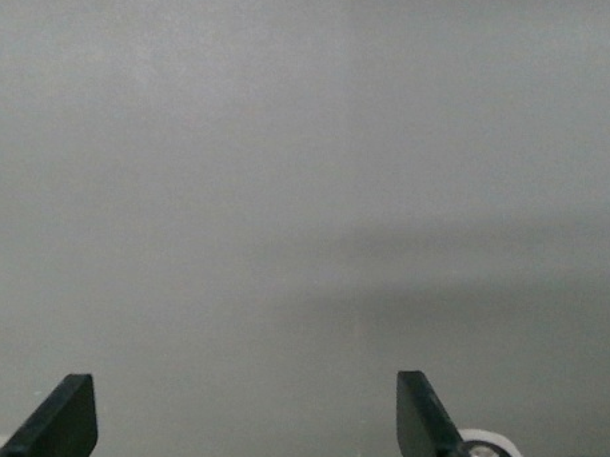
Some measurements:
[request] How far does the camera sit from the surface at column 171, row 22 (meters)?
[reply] Maybe 0.517 meters.
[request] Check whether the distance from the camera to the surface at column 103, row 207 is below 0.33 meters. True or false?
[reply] False
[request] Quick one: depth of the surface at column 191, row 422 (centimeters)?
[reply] 61.4 centimeters from the camera.
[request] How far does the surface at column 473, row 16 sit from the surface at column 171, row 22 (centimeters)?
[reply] Approximately 30.8 centimeters.
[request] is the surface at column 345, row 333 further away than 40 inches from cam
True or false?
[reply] False
